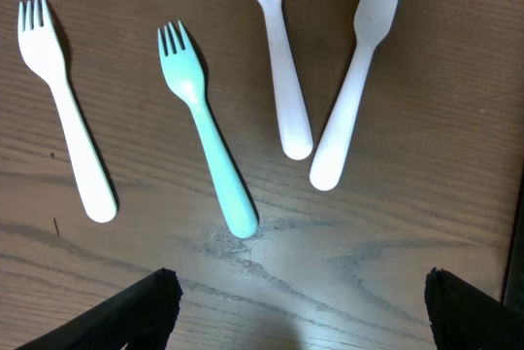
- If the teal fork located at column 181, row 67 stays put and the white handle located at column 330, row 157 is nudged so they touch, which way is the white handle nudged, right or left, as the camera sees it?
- Left
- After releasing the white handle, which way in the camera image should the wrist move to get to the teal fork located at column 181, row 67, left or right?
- Left
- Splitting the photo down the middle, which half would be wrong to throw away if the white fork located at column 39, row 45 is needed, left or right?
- Left
